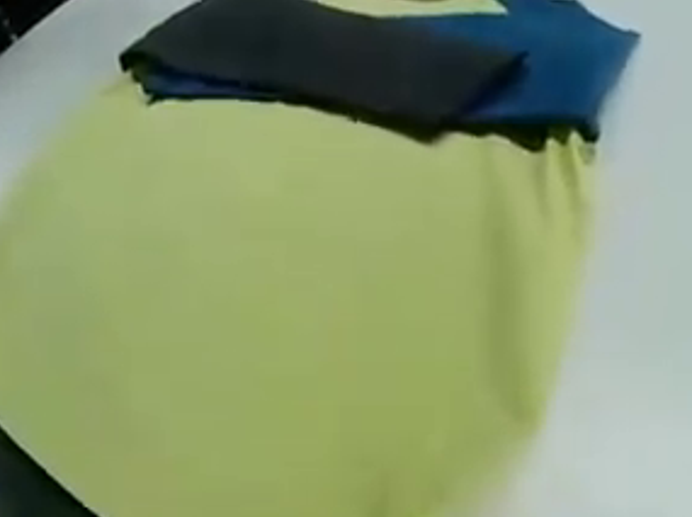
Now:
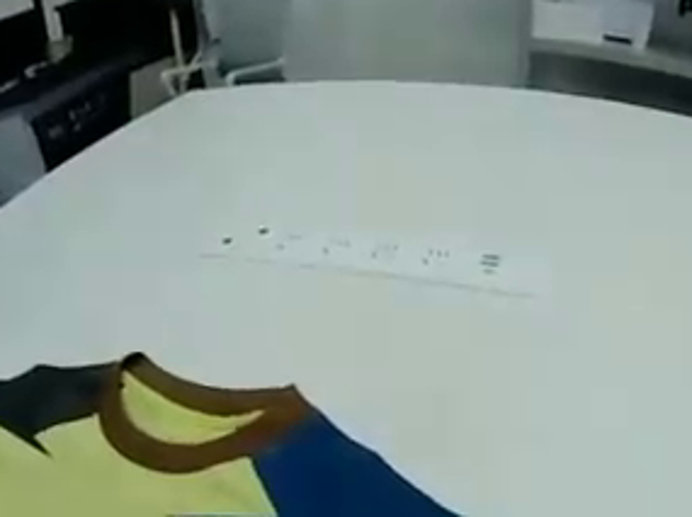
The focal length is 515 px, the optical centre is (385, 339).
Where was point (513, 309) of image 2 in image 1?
out of view
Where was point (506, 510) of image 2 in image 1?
[667, 41]
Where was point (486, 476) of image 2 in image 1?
[651, 27]
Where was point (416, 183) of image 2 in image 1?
out of view
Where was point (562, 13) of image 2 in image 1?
out of view
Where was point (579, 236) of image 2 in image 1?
out of view
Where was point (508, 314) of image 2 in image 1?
out of view
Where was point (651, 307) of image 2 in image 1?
out of view
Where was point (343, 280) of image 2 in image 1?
out of view
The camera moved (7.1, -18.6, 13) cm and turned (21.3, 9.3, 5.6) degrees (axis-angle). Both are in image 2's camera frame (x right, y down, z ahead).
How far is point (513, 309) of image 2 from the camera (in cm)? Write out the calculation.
In image 1: out of view, so can't triangulate
Estimated depth ≈ 34.5 cm
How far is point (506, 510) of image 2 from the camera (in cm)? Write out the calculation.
In image 1: (667, 41)
Lens distortion: too large to triangulate
Estimated depth ≈ 23.1 cm
